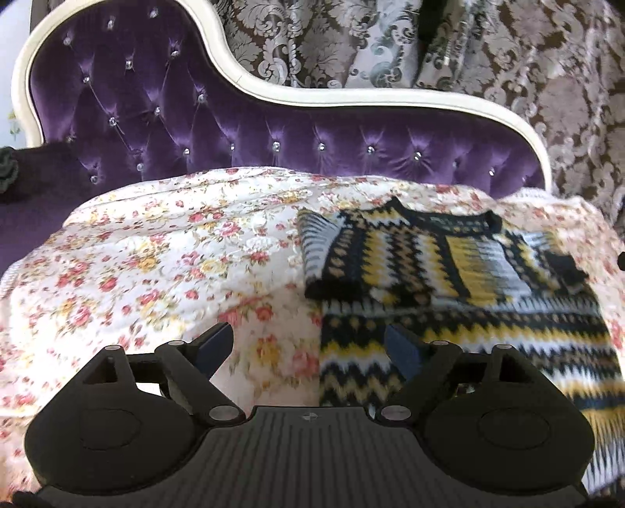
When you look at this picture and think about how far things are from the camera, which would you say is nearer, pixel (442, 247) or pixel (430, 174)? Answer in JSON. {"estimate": "pixel (442, 247)"}
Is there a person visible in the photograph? No, nobody is visible.
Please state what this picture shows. The picture shows a patterned knit garment laid out on a floral-covered piece of furniture with a purple tufted back, with a black gripper in the foreground.
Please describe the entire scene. A purple tufted piece of furniture with a curved cream frame and shiny buttons stands before patterned curtains, and a floral cloth covers its seating surface. A knit garment with dark, yellow and pale zigzag bands lies on the right side of the cloth. The two black jaws of a gripper extend into view from the bottom.
